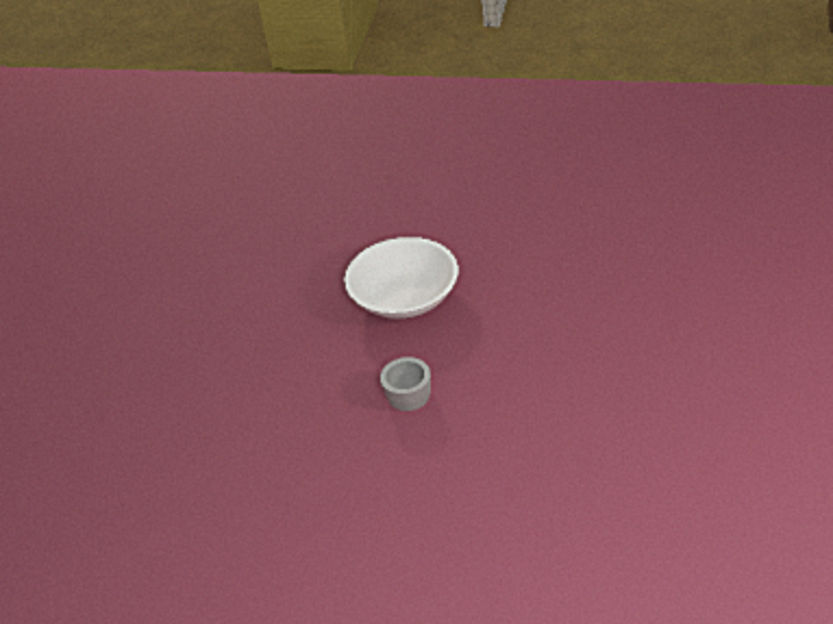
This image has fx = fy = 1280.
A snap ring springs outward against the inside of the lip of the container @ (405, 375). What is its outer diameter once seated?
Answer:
1.0 inches
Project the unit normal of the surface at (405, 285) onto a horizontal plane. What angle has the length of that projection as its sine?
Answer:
1°
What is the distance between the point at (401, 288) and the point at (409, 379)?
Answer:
3.8 inches
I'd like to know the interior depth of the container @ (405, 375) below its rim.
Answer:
0.6 inches
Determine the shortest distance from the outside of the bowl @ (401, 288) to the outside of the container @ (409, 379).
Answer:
1.7 inches
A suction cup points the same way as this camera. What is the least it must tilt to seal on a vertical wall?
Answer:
43°
